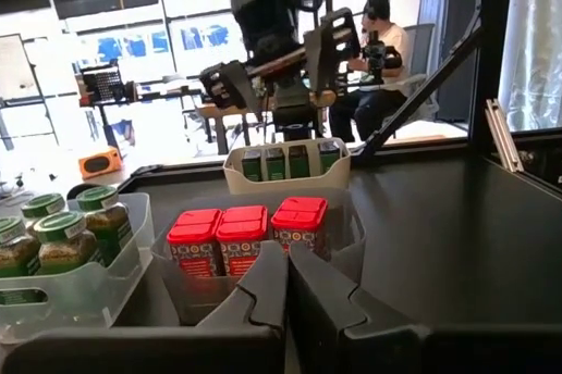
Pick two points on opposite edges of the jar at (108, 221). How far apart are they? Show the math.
Real size ≈ 8.1 cm
Edges: (94, 188), (121, 249)
Apparent size = √((121 - 94)² + (249 - 188)²) = 67 px
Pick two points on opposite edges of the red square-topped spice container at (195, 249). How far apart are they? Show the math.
Real size ≈ 4.7 cm
Edges: (169, 244), (217, 242)
Apparent size = √((217 - 169)² + (244 - 242)²) = 48 px
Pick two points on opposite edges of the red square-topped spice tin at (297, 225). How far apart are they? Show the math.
Real size ≈ 4.8 cm
Edges: (272, 225), (323, 226)
Apparent size = √((323 - 272)² + (226 - 225)²) = 51 px
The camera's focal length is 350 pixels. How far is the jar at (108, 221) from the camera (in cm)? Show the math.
Distance from the camera = focal length · real size / apparent size = 350 · 8.1 / 67 = 42.3 cm
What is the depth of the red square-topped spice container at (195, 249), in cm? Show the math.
Distance from the camera = focal length · real size / apparent size = 350 · 4.7 / 48 = 34.3 cm
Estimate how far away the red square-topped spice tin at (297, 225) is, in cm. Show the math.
Distance from the camera = focal length · real size / apparent size = 350 · 4.8 / 51 = 32.9 cm
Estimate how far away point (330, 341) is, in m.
0.063
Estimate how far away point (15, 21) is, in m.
3.553
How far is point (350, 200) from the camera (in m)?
0.395
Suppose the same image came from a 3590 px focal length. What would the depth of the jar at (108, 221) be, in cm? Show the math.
Distance from the camera = focal length · real size / apparent size = 3590 · 8.1 / 67 = 434.0 cm
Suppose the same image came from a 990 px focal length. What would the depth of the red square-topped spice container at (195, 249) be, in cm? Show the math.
Distance from the camera = focal length · real size / apparent size = 990 · 4.7 / 48 = 96.9 cm
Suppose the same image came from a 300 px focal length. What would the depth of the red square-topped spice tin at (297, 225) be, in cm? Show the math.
Distance from the camera = focal length · real size / apparent size = 300 · 4.8 / 51 = 28.2 cm
